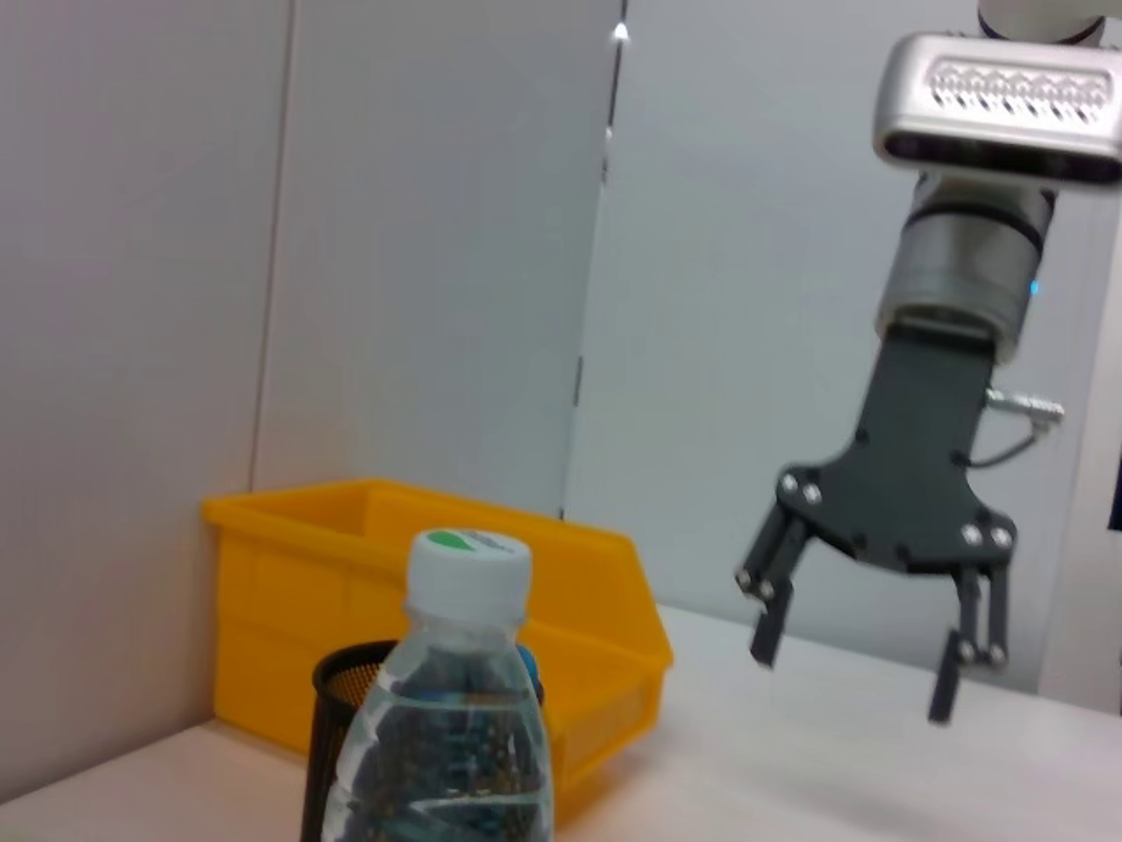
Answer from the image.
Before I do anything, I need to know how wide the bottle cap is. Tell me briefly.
I'd estimate 3.1 cm.
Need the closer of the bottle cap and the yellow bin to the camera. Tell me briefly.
The bottle cap.
